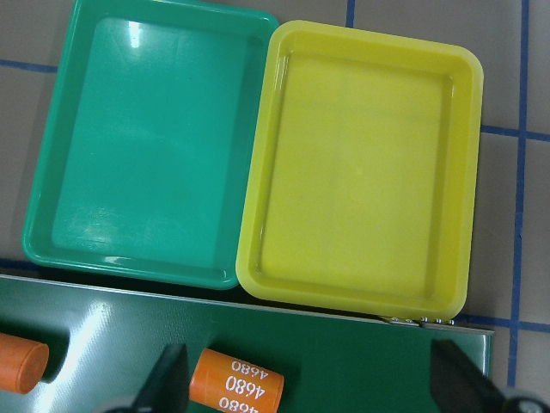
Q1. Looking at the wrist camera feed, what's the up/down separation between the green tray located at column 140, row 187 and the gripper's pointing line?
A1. 4.6 centimetres up.

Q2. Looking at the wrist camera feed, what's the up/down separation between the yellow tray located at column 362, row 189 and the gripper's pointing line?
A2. 4.2 centimetres up.

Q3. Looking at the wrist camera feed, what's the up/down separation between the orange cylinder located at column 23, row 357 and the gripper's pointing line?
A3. 9.9 centimetres down.

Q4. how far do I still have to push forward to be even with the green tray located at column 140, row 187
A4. About 31.9 centimetres.

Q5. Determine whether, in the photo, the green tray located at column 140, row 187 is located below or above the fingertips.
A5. Above.

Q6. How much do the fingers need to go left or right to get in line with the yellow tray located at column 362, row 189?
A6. 9.1 centimetres to the right.

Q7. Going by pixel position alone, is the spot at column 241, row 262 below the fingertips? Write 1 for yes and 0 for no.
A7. 0.

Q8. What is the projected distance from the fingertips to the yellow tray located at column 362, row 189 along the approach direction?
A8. About 33.2 centimetres.

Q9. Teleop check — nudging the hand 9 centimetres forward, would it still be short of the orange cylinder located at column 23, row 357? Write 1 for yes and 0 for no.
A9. 1

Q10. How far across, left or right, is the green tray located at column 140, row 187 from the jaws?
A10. 17.4 centimetres to the left.

